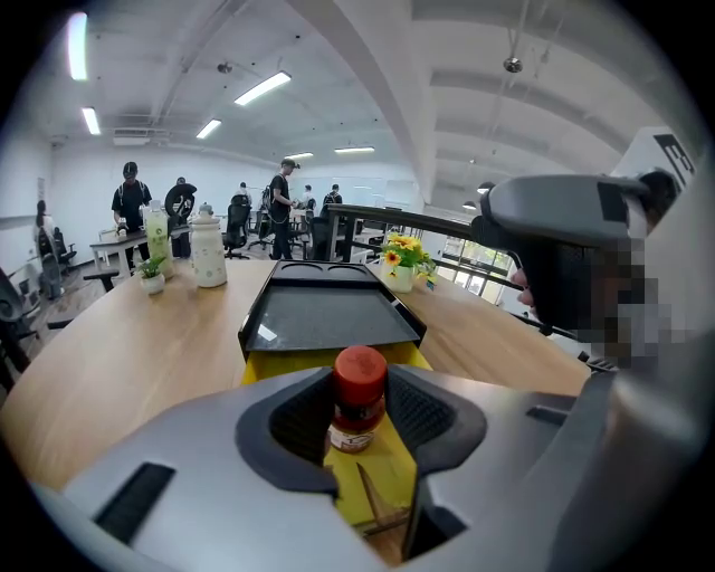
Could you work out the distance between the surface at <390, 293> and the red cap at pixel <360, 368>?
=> 186mm
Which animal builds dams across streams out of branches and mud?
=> Beavers build dams from branches and mud.
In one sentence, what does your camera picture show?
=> It shows my gripper around a red-topped container at a wooden table, with people working in a big white room beyond.
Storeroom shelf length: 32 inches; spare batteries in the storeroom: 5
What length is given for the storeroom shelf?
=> The storeroom shelf is given as 32 inches long.
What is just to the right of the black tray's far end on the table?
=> It's a pot of yellow flowers.
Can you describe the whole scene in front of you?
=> I'm looking across a wooden table in a large, bright room with white walls and long ceiling lights. A black tray sits in the middle of the table, with bottles and potted plants around it. Several people in dark clothes are standing in the background among desks and office chairs.
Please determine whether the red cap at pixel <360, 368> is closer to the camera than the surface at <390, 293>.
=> Yes
